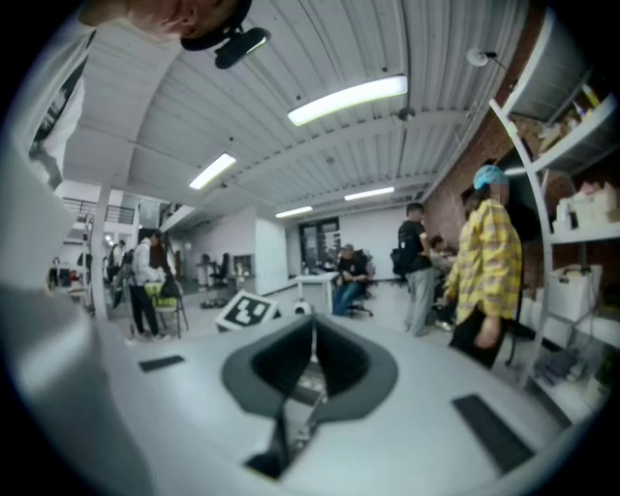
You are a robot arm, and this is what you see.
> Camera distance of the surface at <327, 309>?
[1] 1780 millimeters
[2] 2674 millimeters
2
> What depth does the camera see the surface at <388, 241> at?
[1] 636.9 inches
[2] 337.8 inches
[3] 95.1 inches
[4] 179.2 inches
4
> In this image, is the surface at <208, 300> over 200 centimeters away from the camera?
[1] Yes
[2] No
1
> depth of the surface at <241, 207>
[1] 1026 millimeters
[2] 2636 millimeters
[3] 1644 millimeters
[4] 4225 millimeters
4
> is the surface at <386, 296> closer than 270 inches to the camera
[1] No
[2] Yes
2
